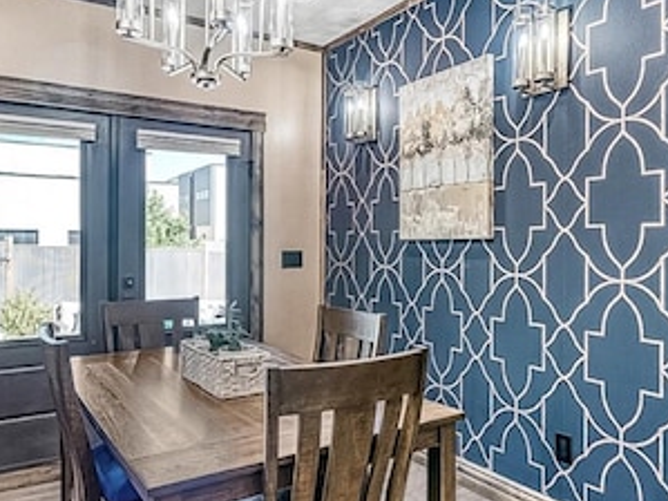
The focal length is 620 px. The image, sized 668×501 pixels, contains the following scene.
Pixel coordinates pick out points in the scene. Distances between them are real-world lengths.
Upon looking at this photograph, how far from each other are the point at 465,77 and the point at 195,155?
5.88ft

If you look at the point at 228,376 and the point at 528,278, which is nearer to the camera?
the point at 228,376

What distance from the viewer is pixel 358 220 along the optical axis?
4.21 meters

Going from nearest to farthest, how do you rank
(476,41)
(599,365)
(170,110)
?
(599,365) < (476,41) < (170,110)

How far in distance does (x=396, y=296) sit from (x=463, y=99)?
1.23m

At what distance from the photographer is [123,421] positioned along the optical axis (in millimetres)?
1759

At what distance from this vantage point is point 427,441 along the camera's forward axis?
5.82ft

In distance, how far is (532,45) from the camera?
2.84 metres

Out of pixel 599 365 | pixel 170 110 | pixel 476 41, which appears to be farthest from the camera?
pixel 170 110

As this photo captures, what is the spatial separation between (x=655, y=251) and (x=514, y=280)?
732 millimetres

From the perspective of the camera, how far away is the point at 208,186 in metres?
4.16

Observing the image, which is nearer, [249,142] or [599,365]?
[599,365]

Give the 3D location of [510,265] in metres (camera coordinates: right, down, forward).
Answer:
(0.87, 0.08, 3.03)

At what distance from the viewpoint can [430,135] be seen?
355 cm

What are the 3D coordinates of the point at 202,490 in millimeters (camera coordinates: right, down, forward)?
(-302, 556, 1400)

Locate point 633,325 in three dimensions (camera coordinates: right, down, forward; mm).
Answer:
(1201, 305, 2454)

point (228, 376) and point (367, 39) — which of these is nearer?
point (228, 376)

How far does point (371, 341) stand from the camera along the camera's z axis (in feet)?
7.52

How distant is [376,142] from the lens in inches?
159

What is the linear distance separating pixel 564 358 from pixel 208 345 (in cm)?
156

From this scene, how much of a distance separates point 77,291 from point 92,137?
0.90m

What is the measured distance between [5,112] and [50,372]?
7.16 ft

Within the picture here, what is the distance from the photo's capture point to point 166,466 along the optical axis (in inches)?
56.1
